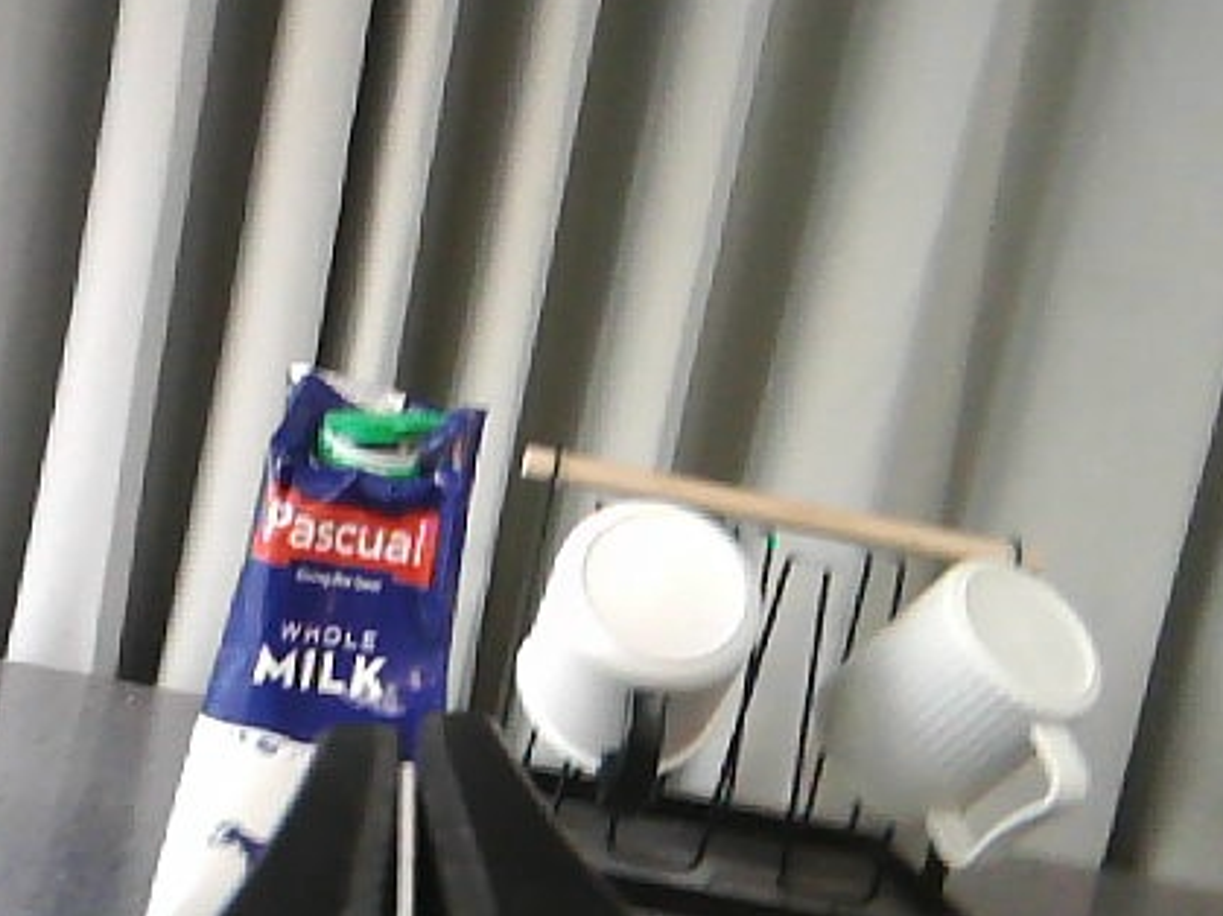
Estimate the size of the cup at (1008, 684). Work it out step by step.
Physical size ≈ 11.9 cm
Edge pixels: (883, 810), (1077, 616)
Size in the image = √((1077 - 883)² + (810 - 616)²) = 274 px
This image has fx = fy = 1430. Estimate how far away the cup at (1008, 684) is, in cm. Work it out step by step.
Distance = focal length · physical size / size in the image = 1430 · 11.9 / 274 = 62.1 cm
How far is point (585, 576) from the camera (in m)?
0.594
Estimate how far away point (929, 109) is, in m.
0.773
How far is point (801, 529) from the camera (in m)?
0.676
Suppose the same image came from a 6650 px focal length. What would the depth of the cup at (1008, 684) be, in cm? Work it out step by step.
Distance = focal length · physical size / size in the image = 6650 · 11.9 / 274 = 288.8 cm
